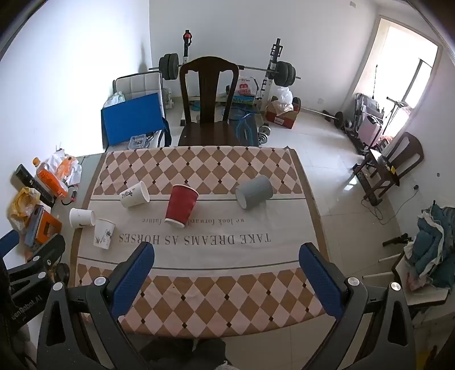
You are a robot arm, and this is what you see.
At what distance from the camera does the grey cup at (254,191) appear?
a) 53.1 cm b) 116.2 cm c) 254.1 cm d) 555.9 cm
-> a
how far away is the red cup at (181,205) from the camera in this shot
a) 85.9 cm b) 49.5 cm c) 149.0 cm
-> b
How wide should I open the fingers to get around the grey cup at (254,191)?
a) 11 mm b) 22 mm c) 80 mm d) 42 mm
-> c
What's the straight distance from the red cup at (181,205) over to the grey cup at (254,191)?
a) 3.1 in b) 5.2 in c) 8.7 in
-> c
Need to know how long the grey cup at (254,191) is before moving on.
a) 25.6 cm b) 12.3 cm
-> b
